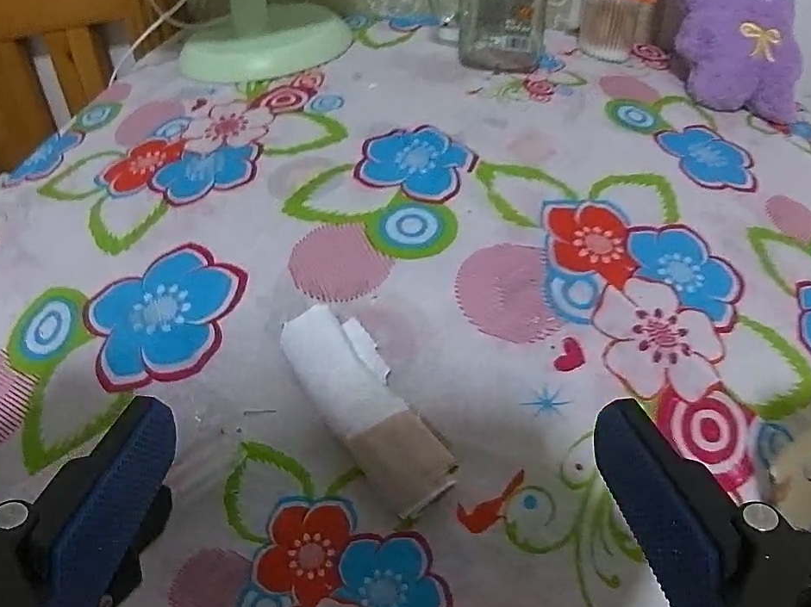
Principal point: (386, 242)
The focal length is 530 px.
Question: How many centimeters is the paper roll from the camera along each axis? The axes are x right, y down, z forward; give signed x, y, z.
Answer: (-0.6, 5.6, 18.7)

